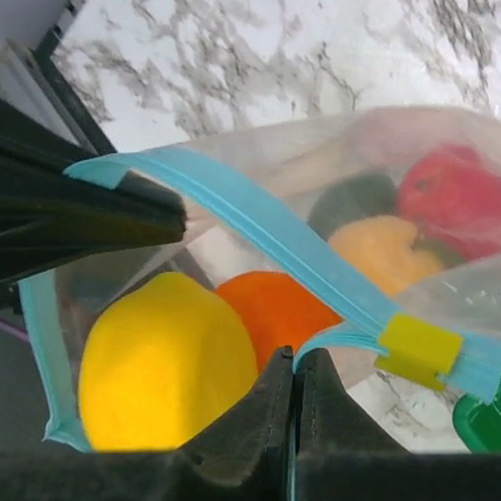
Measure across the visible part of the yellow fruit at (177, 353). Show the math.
Physical span ≈ 6.6 cm
Endpoints: (81, 418), (237, 314)
Apparent span = √((237 − 81)² + (418 − 314)²) = 187 px
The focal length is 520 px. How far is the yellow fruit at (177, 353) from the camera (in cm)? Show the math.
Depth = focal length × physical span / apparent span = 520 × 6.6 / 187 = 18.4 cm
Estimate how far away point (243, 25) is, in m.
0.461
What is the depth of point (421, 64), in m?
0.398
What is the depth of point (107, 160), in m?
0.135
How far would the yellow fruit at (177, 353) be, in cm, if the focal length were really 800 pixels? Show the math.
Depth = focal length × physical span / apparent span = 800 × 6.6 / 187 = 28.2 cm
